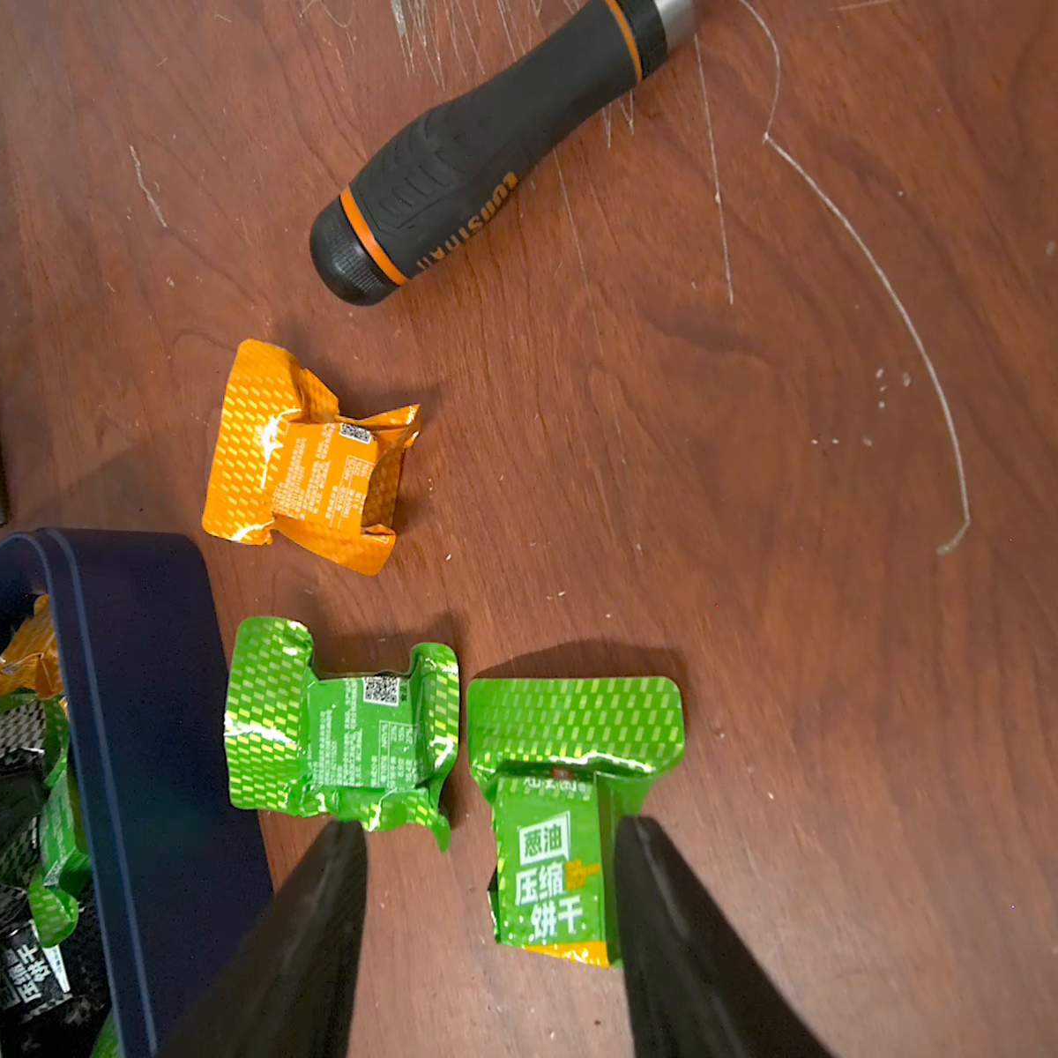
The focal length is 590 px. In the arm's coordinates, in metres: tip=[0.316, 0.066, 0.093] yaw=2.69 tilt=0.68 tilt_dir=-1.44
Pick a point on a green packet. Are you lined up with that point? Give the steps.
Green packet: pixel (342, 747)
Where the gripper would land, going straight down: (610, 749)
Offset right in the image: about -0.086 m
Offset up in the image: about -0.008 m
Image right, in the arm's axes = (cos(yaw), sin(yaw)) = (cos(2.69), sin(2.69)) = (-0.900, 0.436)
Image up, in the arm's axes = (-sin(yaw), cos(yaw)) = (-0.436, -0.900)
Move = offset right * image right + offset up * image up = -0.086 * (-0.900, 0.436) + (-0.008) * (-0.436, -0.900) = (0.081, -0.030) m
Target = tip + move = (0.316, 0.066) + (0.081, -0.030) = (0.397, 0.036) m
Length of the move = sqrt(0.081^2 + (-0.030)^2) = 0.086 m
Lined up (within 0.02 m)? 0.086 >= 0.02, so no
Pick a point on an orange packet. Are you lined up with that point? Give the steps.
Orange packet: pixel (307, 468)
Where the gripper would land, going straight down: (610, 749)
Offset right in the image: about -0.102 m
Offset up in the image: about 0.076 m
Image right, in the arm's axes = (cos(yaw), sin(yaw)) = (cos(2.69), sin(2.69)) = (-0.900, 0.436)
Image up, in the arm's axes = (-sin(yaw), cos(yaw)) = (-0.436, -0.900)
Move = offset right * image right + offset up * image up = -0.102 * (-0.900, 0.436) + 0.076 * (-0.436, -0.900) = (0.059, -0.113) m
Target = tip + move = (0.316, 0.066) + (0.059, -0.113) = (0.375, -0.047) m
Length of the move = sqrt(0.059^2 + (-0.113)^2) = 0.127 m
Lined up (within 0.02 m)? 0.127 >= 0.02, so no
